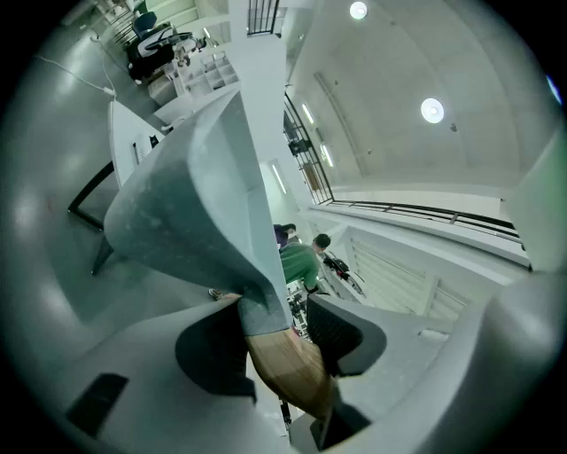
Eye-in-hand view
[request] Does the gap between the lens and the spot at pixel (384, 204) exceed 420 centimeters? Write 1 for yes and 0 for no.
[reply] 0
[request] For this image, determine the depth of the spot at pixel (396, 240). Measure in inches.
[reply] 55.7
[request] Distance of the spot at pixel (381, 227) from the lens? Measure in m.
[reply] 1.772
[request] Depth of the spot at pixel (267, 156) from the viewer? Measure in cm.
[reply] 274.2
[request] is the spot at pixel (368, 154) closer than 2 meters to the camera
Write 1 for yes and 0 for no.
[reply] 0
